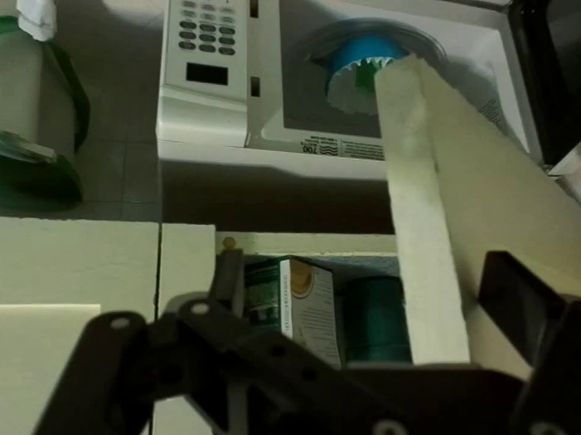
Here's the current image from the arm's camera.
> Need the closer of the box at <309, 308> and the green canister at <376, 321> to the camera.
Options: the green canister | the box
the box
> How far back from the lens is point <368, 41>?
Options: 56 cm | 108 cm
56 cm
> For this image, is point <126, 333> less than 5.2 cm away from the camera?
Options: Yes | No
No
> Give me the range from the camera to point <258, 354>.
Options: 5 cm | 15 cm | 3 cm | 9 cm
9 cm
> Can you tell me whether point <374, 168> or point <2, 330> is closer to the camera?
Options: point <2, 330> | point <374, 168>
point <2, 330>
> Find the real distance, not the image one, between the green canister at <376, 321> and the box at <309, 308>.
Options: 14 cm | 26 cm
14 cm
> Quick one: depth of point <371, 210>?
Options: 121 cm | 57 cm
57 cm
